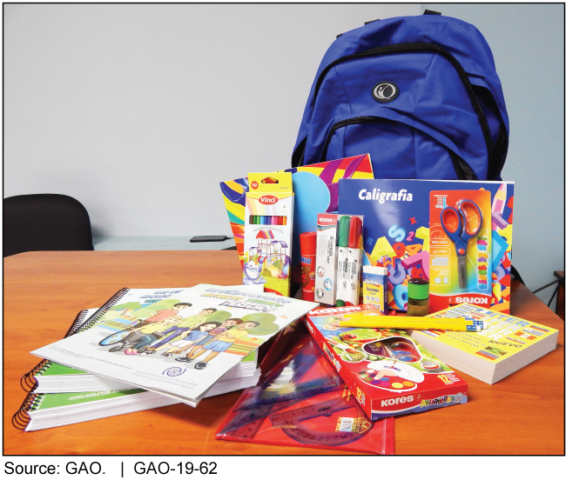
1. check: width of the blue backpack < 8 inches?
[a] Yes
[b] No
[b] No
2. How long is the paint set box seen at <384, 366>, measured along its longest visible side?
[a] 4.4 inches
[b] 7.4 inches
[b] 7.4 inches
3. Can you estimate how long the marker pen seen at <342, 260> is?
[a] 7.5 inches
[b] 5.2 inches
[b] 5.2 inches
